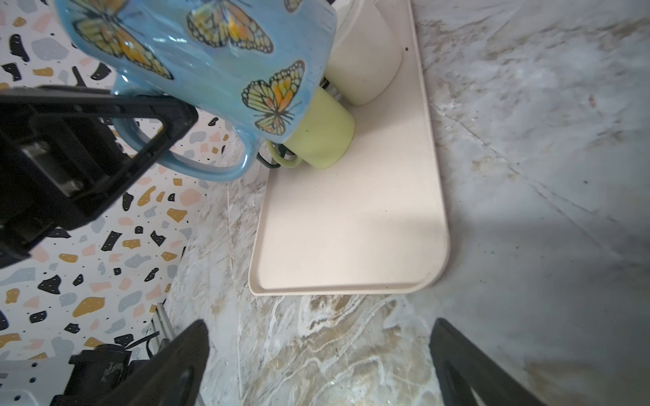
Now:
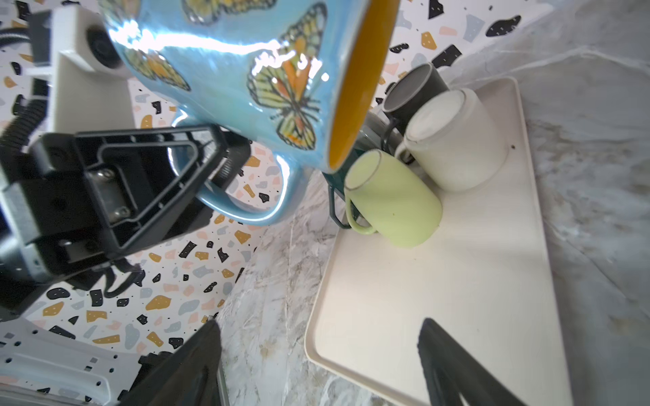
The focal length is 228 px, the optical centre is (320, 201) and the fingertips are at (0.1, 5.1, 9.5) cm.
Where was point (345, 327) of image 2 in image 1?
[284, 254]
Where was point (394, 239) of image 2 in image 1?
[318, 162]
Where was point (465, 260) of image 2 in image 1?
[375, 159]
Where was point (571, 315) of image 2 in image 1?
[449, 171]
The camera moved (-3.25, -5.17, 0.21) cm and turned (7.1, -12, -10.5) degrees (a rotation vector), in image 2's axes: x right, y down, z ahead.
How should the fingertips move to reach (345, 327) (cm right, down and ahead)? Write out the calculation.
In image 1: (284, 254)
Lens distortion: small, but non-square pixels can throw off triangulation
Depth by eye ≈ 29.5 cm
Right of the camera ≈ 3.3 cm
Down from the camera ≈ 15.2 cm
Offset = (right, down, depth) − fingertips = (3.3, 15.2, 29.5) − (0.1, 5.1, 9.5) = (3.2, 10.1, 20.0) cm
Between the fingers? no
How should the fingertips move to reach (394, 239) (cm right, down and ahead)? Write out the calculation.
In image 1: (318, 162)
Lens distortion: small, but non-square pixels can throw off triangulation
Depth by eye ≈ 28.5 cm
Right of the camera ≈ 9.3 cm
Down from the camera ≈ 4.4 cm
Offset = (right, down, depth) − fingertips = (9.3, 4.4, 28.5) − (0.1, 5.1, 9.5) = (9.2, -0.7, 19.0) cm
Between the fingers? no
